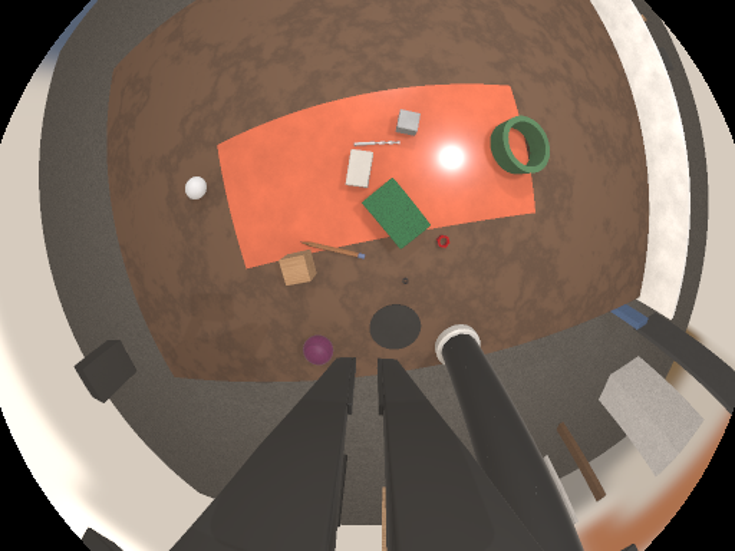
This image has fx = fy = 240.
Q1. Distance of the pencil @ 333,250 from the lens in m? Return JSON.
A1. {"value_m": 0.391}

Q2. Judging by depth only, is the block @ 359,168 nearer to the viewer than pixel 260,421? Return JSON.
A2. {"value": true}

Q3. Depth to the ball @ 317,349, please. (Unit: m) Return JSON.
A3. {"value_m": 0.403}

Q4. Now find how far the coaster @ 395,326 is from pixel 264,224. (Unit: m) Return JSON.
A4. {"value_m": 0.295}

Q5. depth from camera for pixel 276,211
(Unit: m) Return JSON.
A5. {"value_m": 0.380}

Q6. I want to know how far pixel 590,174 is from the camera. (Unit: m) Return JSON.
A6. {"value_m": 0.324}

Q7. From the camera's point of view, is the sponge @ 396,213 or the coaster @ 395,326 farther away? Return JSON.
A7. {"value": "coaster"}

